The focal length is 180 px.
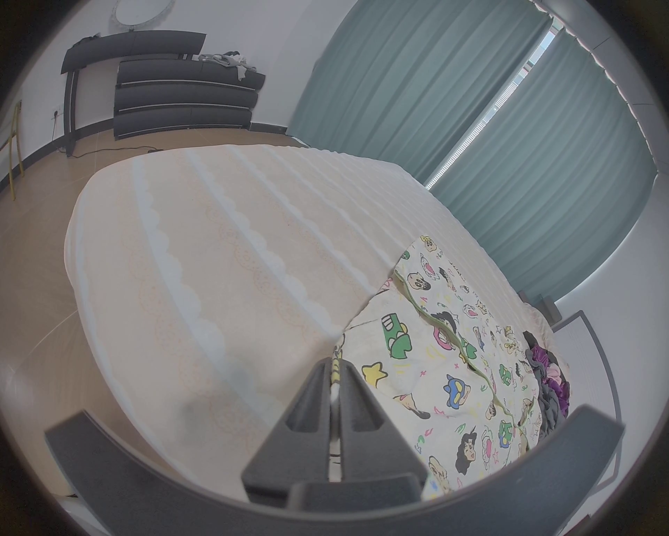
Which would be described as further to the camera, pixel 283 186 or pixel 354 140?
pixel 354 140

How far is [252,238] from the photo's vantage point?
0.16 metres

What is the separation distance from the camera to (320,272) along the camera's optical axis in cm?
17.8

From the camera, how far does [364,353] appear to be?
129 millimetres

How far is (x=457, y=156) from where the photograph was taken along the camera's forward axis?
1075 millimetres

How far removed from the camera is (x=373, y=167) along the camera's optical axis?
0.63 m

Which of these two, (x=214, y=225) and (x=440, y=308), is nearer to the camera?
(x=214, y=225)

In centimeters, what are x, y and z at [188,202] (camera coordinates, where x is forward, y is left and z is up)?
(14.3, 14.2, 6.4)

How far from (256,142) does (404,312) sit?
5.839 feet

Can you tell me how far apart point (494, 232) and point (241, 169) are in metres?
1.74

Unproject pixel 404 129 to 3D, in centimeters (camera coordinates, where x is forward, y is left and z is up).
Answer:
(120.3, -58.3, 113.4)

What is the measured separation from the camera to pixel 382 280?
222 millimetres

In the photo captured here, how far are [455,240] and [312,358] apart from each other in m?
0.69

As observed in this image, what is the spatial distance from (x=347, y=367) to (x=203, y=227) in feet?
0.52

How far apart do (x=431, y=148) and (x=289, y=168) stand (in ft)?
4.75

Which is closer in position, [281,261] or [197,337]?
[197,337]

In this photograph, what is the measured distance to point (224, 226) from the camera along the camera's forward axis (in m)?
0.15

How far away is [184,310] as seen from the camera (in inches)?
3.74

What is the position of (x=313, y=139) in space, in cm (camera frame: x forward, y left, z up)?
(165.3, 20.6, 133.8)

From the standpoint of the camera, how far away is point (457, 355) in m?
0.18

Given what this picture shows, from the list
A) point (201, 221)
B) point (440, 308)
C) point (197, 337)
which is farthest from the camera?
point (440, 308)

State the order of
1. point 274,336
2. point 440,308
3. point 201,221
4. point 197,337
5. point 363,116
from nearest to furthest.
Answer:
point 197,337 < point 274,336 < point 201,221 < point 440,308 < point 363,116

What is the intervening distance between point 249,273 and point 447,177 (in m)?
1.59
